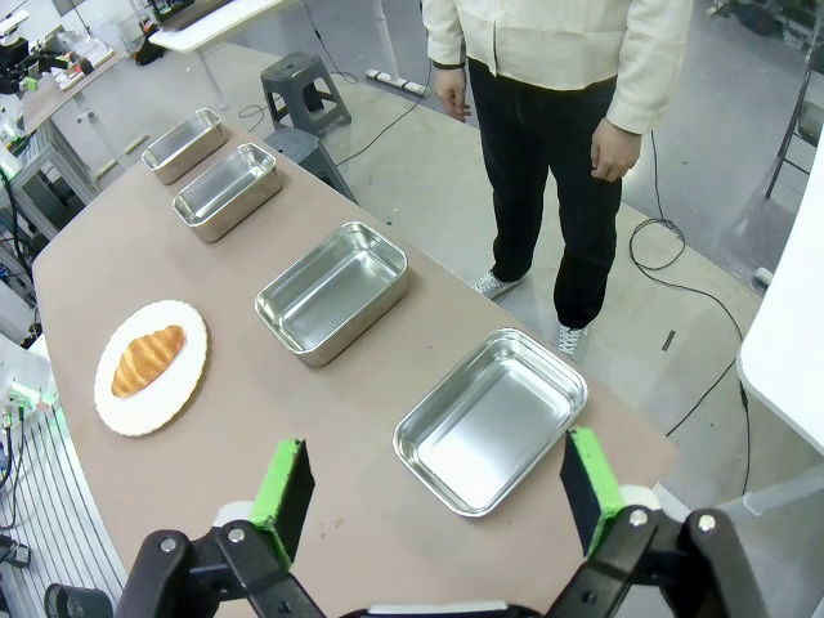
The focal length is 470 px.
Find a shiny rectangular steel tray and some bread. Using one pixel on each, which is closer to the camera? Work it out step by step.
Shiny rectangular steel tray: at (496, 415), depth ≈ 50.2 cm
Bread: at (149, 354), depth ≈ 59.6 cm
Compare the depths: 50.2 < 59.6
Answer: shiny rectangular steel tray
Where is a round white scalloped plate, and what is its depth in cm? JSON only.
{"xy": [135, 415], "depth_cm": 57.3}
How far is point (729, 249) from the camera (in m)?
1.528
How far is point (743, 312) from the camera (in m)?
1.388
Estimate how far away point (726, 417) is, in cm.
123.4
